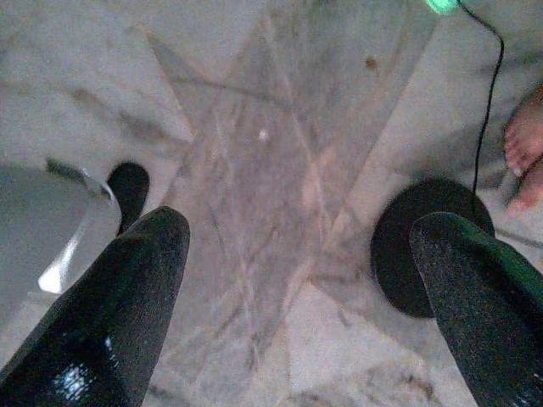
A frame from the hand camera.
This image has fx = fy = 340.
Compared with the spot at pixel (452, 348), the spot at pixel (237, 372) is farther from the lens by 57.5 cm.
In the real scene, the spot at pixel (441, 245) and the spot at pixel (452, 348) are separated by 2.5 cm, point to point.
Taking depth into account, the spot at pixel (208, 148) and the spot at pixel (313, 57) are 25.6 cm apart.
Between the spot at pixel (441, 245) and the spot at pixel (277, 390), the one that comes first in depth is the spot at pixel (441, 245).
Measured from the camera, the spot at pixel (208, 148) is 61.0 cm away.
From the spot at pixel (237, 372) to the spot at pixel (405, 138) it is 56.1 cm.
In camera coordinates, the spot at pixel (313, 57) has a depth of 62.4 cm.
